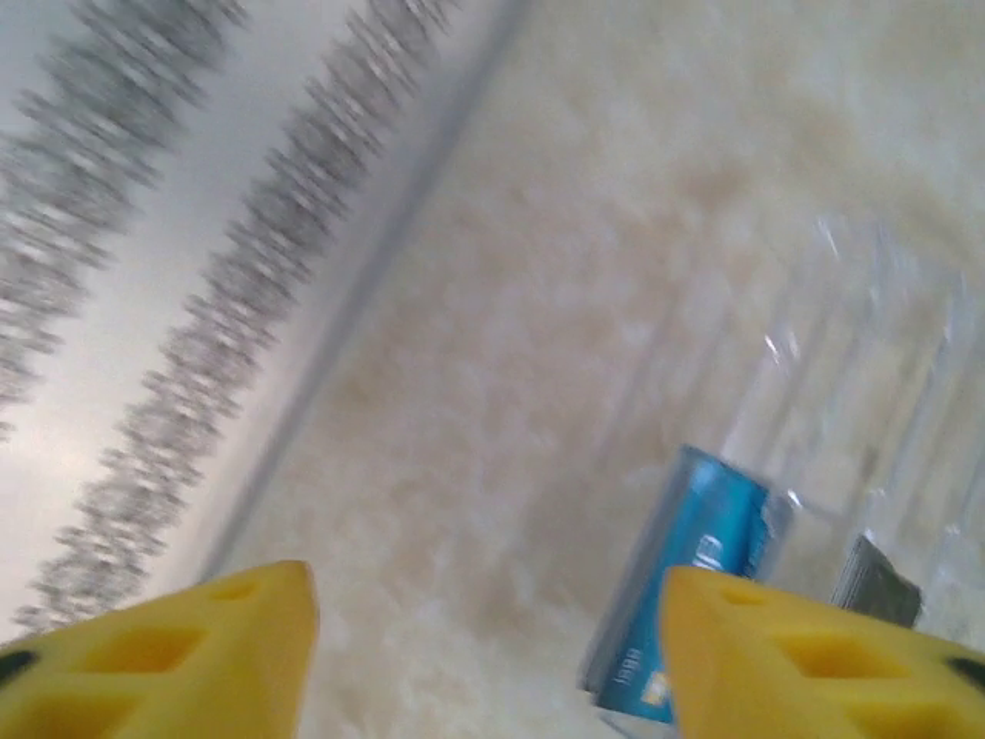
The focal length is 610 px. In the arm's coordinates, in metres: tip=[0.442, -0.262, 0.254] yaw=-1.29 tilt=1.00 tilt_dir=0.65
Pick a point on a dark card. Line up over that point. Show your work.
Dark card: at (878, 578)
Where the gripper would land: (732, 640)
Error right in the picture ≈ 0.060 m
Error up in the picture ≈ 0.017 m
Picture right, in the arm's axes = (cos(yaw), sin(yaw)) = (cos(-1.29), sin(-1.29)) = (0.277, -0.961)
Picture up, in the arm's axes = (-sin(yaw), cos(yaw)) = (0.961, 0.277)
Move = error right · picture right + error up · picture up = 0.060 · (0.277, -0.961) + 0.017 · (0.961, 0.277) = (0.033, -0.053) m
Goal = tip + move = (0.442, -0.262) + (0.033, -0.053) = (0.475, -0.315) m
Distance to move = √(0.033² + (-0.053)²) = 0.062 m
Already lined up (within 0.02 m)? 0.062 ≥ 0.02, so no
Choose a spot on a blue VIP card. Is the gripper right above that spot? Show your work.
Blue VIP card: at (708, 511)
Where the gripper would land: (732, 640)
Error right in the picture ≈ 0.015 m, ignoring height (the point only appears left of the landing spot because of the viewpoint)
Error up in the picture ≈ 0.036 m
Picture right, in the arm's axes = (cos(yaw), sin(yaw)) = (cos(-1.29), sin(-1.29)) = (0.277, -0.961)
Picture up, in the arm's axes = (-sin(yaw), cos(yaw)) = (0.961, 0.277)
Move = error right · picture right + error up · picture up = 0.015 · (0.277, -0.961) + 0.036 · (0.961, 0.277) = (0.039, -0.004) m
Goal = tip + move = (0.442, -0.262) + (0.039, -0.004) = (0.481, -0.266) m
Distance to move = √(0.039² + (-0.004)²) = 0.039 m
Lined up (within 0.02 m)? 0.039 ≥ 0.02, so no
